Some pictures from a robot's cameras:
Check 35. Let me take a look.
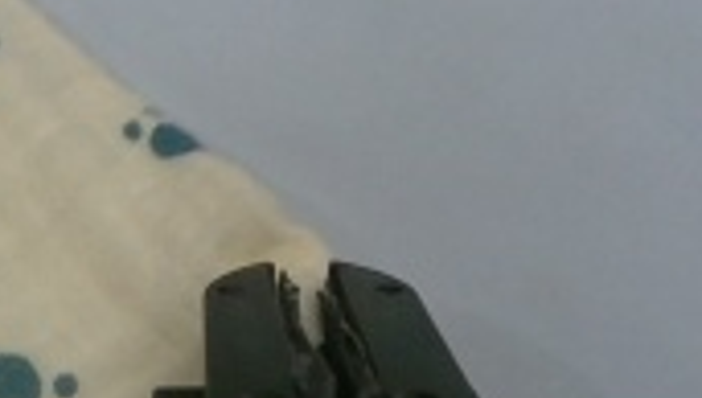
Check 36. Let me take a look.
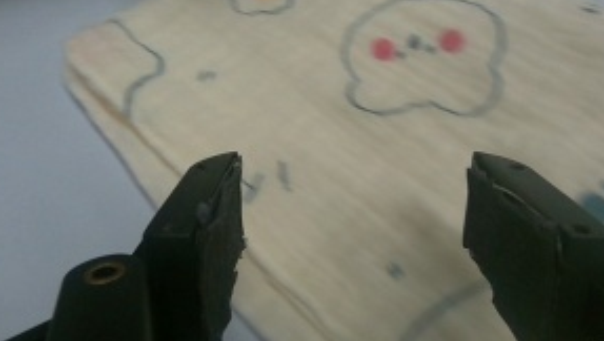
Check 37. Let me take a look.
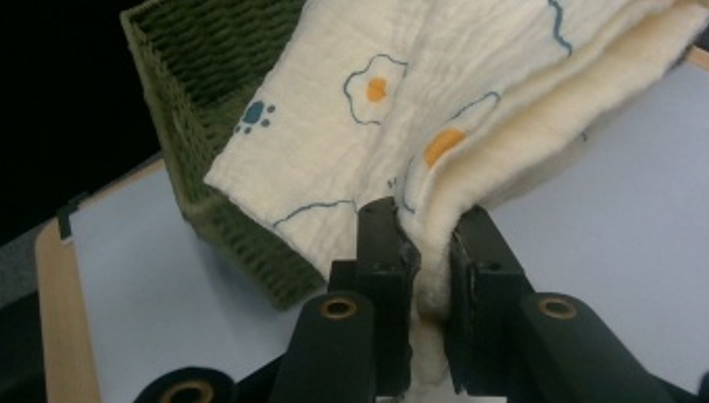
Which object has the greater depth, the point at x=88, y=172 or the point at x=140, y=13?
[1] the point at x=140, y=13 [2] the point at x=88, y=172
[2] the point at x=88, y=172
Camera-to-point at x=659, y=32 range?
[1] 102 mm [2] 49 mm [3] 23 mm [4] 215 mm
[1] 102 mm
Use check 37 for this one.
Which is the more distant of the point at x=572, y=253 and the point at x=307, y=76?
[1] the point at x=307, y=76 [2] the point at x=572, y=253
[2] the point at x=572, y=253
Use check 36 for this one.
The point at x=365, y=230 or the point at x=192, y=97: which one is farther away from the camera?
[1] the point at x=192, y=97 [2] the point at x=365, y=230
[1] the point at x=192, y=97
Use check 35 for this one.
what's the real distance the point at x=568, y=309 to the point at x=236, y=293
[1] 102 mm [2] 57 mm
[2] 57 mm
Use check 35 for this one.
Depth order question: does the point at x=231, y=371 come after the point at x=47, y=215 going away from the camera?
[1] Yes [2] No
[2] No
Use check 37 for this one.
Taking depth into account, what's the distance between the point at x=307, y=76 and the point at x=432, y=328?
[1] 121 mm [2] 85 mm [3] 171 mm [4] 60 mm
[1] 121 mm
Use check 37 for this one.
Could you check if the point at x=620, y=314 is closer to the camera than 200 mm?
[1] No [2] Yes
[1] No
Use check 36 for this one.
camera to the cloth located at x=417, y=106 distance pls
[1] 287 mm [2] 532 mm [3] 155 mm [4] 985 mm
[3] 155 mm
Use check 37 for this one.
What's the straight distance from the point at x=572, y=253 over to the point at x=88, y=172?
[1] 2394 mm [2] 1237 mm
[2] 1237 mm
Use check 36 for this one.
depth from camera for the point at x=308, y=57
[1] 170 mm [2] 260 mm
[1] 170 mm
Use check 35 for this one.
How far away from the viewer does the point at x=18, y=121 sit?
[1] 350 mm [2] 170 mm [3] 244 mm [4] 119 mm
[4] 119 mm
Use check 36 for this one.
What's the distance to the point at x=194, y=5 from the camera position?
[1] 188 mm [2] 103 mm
[1] 188 mm
